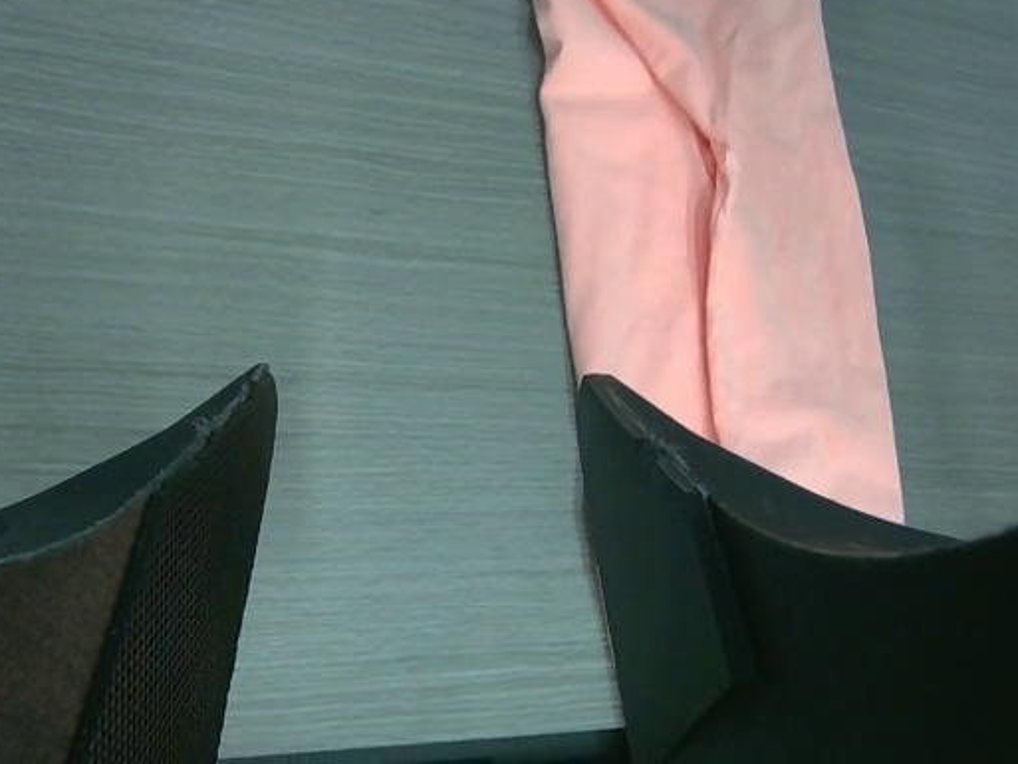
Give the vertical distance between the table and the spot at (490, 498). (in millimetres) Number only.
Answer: 0
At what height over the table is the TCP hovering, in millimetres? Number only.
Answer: 222
